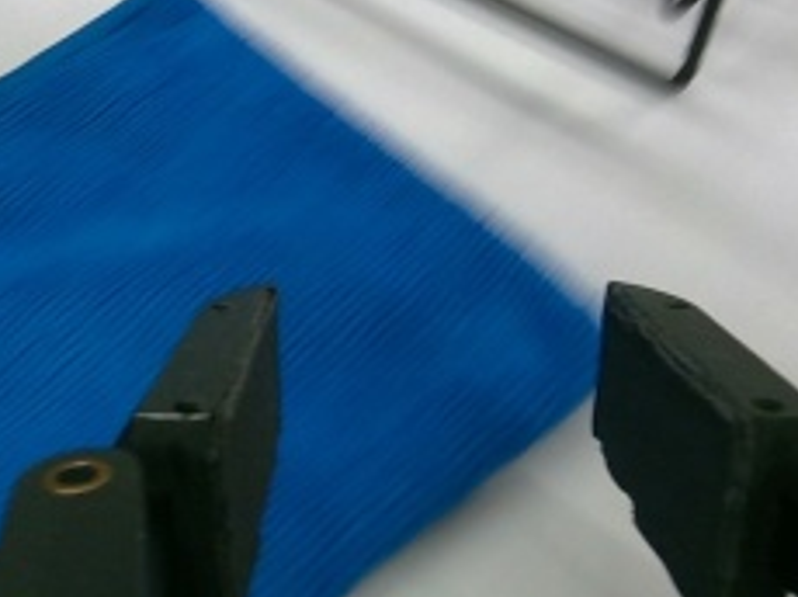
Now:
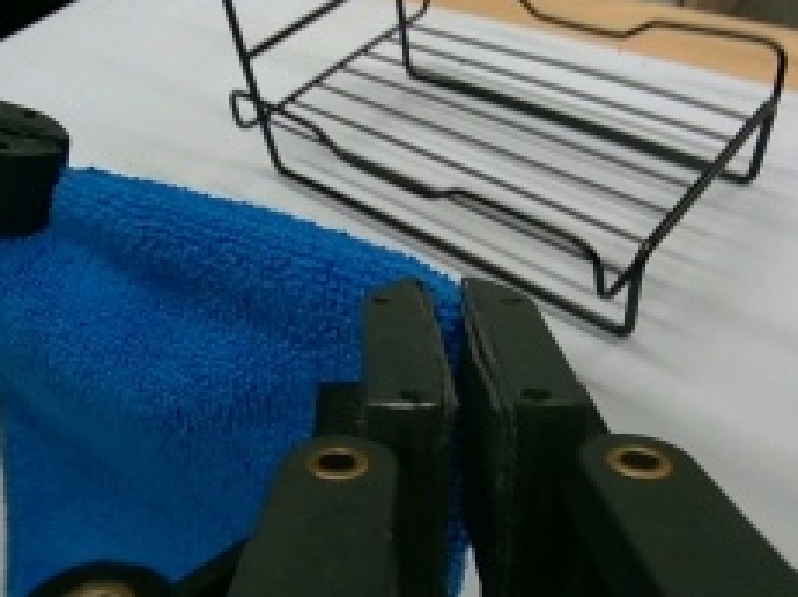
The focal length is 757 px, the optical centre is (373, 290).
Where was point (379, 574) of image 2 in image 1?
on the gripper
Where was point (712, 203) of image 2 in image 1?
out of view
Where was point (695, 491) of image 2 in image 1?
on the gripper
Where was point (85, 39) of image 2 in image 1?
out of view
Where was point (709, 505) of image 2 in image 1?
on the gripper
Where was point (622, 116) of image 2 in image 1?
out of view
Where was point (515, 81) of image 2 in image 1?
out of view
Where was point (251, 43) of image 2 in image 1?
out of view
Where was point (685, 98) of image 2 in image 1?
out of view
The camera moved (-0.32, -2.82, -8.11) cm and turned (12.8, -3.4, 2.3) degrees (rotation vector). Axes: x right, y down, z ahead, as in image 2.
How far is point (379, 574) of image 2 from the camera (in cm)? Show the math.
Same point in image 1: it moves with the camera, so can't triangulate
Depth ≈ 5.6 cm
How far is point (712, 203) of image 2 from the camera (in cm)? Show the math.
Same point in image 1: out of view, so can't triangulate
Depth ≈ 32.4 cm
